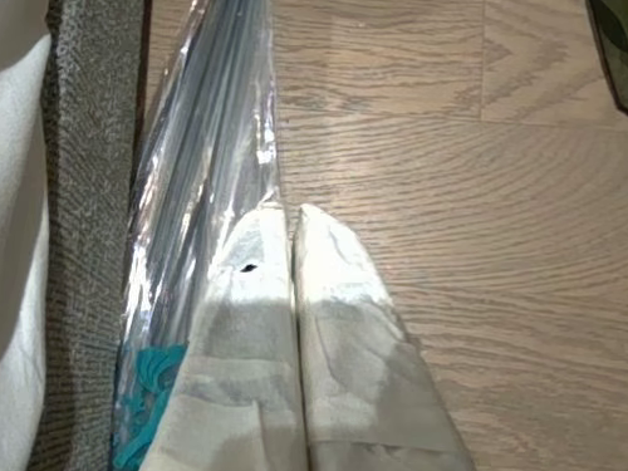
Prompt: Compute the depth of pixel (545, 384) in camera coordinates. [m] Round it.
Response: Depth: 0.64 m.

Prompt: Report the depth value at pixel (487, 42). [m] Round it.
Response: Depth: 0.68 m.

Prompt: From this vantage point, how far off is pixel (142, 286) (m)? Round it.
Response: Pixel (142, 286) sits about 0.58 m away.

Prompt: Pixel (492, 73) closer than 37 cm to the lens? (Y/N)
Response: N

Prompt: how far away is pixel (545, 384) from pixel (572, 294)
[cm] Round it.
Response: Approximately 7 cm.

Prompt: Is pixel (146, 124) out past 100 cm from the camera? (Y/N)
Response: N

